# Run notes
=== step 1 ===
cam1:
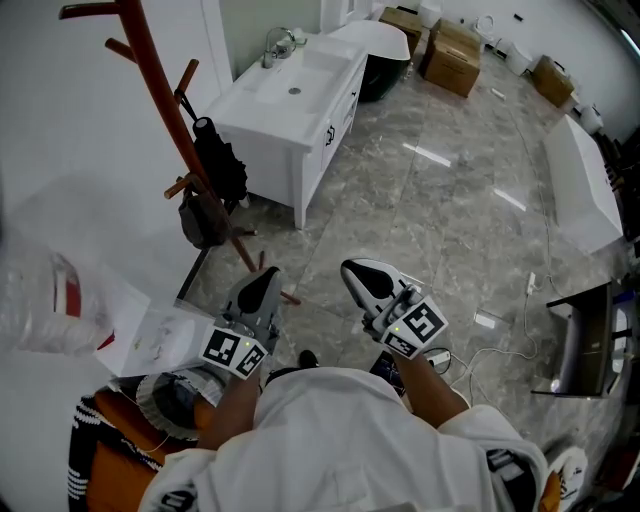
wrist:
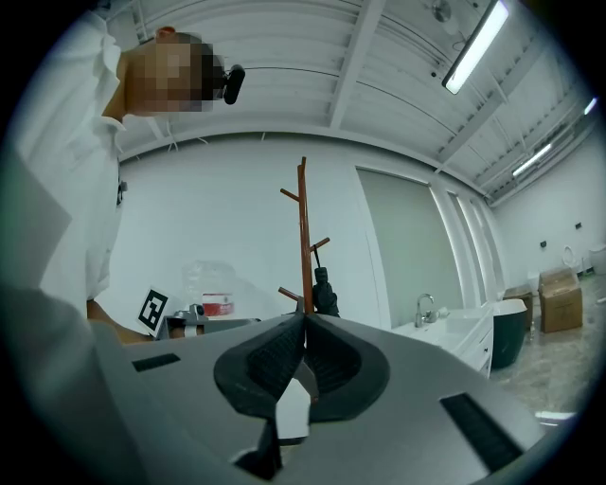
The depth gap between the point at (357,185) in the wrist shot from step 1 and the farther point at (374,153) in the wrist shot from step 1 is 1ft.
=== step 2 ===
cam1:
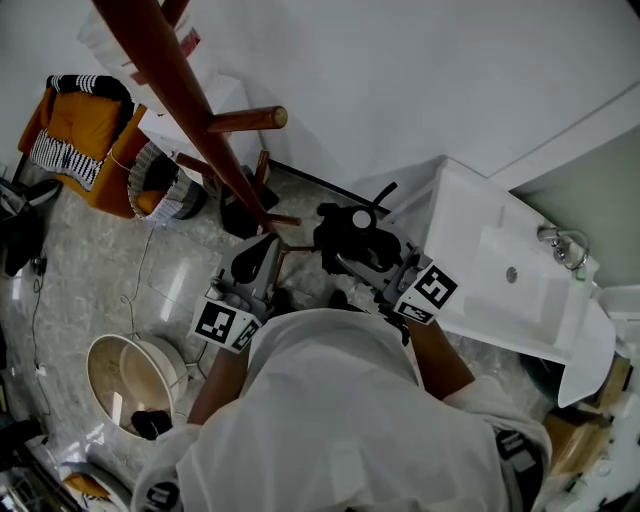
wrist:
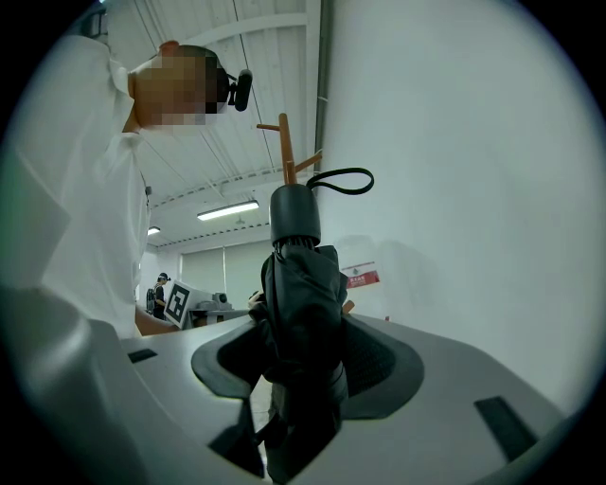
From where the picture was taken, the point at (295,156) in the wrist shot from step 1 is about 4ft away.
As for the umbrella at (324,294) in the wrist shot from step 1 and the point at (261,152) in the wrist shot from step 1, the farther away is the point at (261,152) in the wrist shot from step 1.
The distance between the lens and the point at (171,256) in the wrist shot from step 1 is 3ft.
